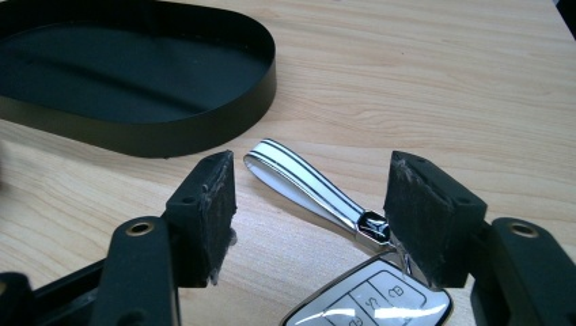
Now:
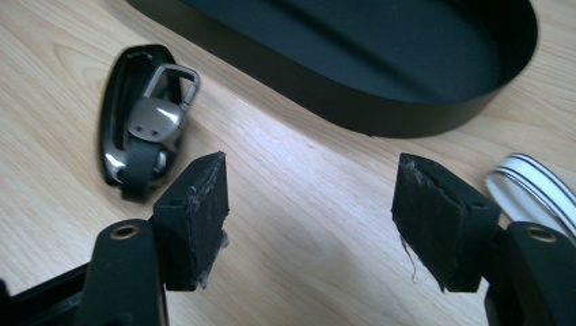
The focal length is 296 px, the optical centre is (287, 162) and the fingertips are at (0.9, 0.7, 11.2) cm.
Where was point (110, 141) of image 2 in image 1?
out of view
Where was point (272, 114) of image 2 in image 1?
[81, 162]
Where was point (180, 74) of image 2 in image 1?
out of view
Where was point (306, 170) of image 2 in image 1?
[106, 197]
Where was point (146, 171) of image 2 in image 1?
out of view
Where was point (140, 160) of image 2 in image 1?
out of view
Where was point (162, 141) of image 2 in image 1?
out of view
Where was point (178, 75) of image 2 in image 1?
out of view
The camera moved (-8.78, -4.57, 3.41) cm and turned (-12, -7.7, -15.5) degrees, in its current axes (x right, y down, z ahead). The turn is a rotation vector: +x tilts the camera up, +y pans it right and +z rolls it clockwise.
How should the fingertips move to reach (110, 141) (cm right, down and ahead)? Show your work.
Match in image 1: out of view, so can't triangulate
Estimated depth ≈ 13.1 cm
Right of the camera = (x - centre x) × depth / focal length = (110 - 287) × 13.1 / 296 = -7.8 cm
Down from the camera = (y - centre y) × depth / focal length = (141 - 162) × 13.1 / 296 = -0.9 cm
From the fingertips = (right, down, depth) - fingertips = (-7.8, -0.9, 13.1) - (0.9, 0.7, 11.2) = (-8.7, -1.6, 1.9) cm
Would the fingertips close on that exact spot? no
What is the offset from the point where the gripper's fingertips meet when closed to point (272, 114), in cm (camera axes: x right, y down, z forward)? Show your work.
Match in image 1: (81, 162)
Lens distortion: small
Without the rotation = (81, 162) rotated by (12, 7.7, 15.5) degrees = (143, 54)
Parallax in x = 143 - 272 = -129 px
Pixels from centre = 143 - 287 = -144 px
Depth = (focal length × move right - pixels from centre × move ahead) / parallax = (296 × (-8.78) - (-144) × 3.41) / (-129) = (-2598.88 - (-491.04)) / (-129) = -2107.84 / (-129) = 16.3 cm
Right of the camera = (x - centre x) × depth / focal length = (272 - 287) × 16.3 / 296 = -0.8 cm
Down from the camera = (y - centre y) × depth / focal length = (114 - 162) × 16.3 / 296 = -2.6 cm
From the fingertips = (right, down, depth) - fingertips = (-0.8, -2.6, 16.3) - (0.9, 0.7, 11.2) = (-1.7, -3.3, 5.1) cm
Would the fingertips close on that exact spot? no
